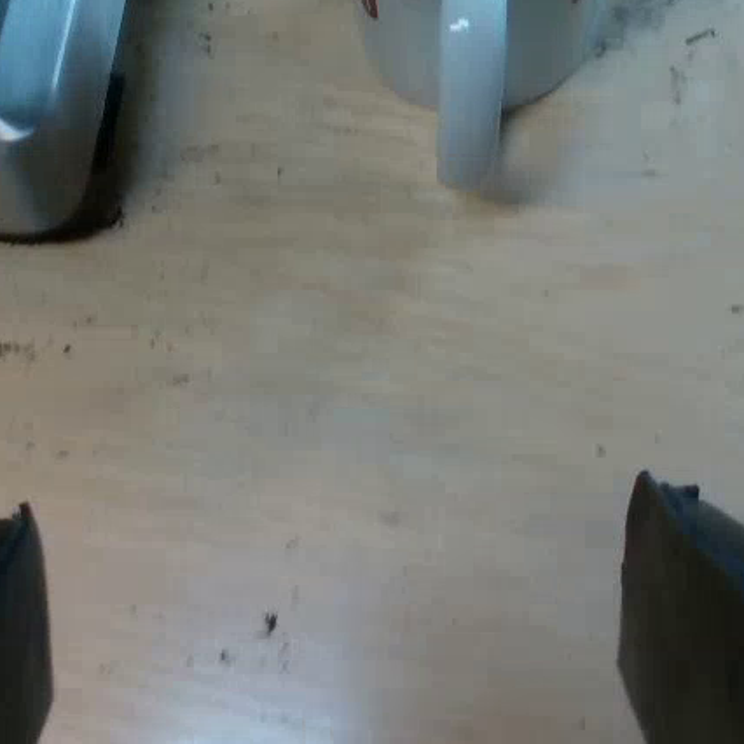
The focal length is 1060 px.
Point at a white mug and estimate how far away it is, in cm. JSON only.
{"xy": [482, 0], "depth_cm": 26.7}
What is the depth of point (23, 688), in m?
0.10
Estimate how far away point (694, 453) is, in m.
0.30
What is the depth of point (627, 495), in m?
0.30
